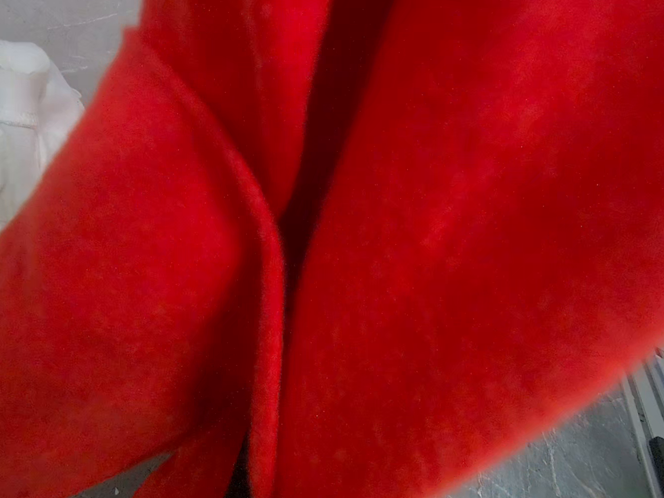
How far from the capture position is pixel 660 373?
0.528m

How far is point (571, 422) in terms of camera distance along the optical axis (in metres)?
0.389

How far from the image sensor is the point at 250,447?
65 mm

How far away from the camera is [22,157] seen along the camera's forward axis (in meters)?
0.172

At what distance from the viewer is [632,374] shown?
500 millimetres

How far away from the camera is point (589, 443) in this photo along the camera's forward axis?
377 mm

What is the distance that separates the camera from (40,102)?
0.628ft
